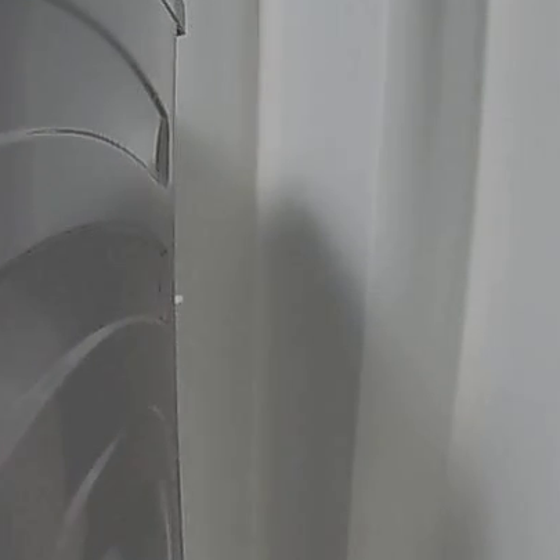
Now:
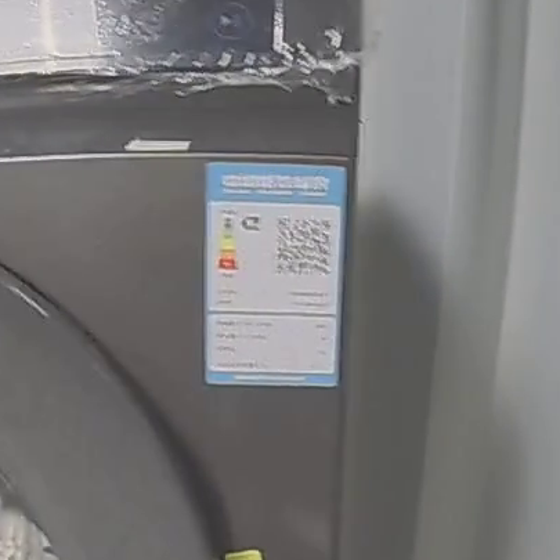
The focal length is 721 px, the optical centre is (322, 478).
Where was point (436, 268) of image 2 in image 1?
[358, 285]
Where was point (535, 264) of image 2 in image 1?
[504, 268]
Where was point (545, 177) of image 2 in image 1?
[515, 149]
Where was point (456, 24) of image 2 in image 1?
out of view
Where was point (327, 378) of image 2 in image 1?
out of view
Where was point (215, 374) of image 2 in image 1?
out of view
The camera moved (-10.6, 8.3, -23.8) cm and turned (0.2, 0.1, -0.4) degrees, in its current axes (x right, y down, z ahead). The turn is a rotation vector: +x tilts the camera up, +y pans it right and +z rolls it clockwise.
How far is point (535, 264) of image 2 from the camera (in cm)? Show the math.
Same point in image 1: (504, 268)
Lens distortion: too large to triangulate
Depth ≈ 91.8 cm
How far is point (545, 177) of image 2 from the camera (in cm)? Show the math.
Same point in image 1: (515, 149)
Lens distortion: too large to triangulate
Depth ≈ 87.7 cm
